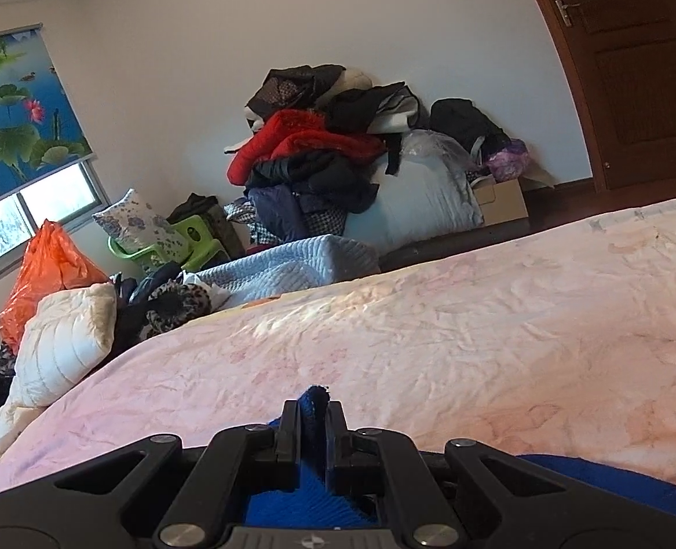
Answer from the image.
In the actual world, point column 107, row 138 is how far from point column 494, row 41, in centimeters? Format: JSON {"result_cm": 245.4}
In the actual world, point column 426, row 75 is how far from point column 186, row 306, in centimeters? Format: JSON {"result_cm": 174.2}
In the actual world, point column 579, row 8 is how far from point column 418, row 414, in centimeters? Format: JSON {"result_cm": 210.3}
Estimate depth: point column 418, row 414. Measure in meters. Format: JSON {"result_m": 0.360}
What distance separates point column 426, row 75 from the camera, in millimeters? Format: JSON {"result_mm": 2013}
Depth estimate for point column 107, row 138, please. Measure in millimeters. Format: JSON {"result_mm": 2570}
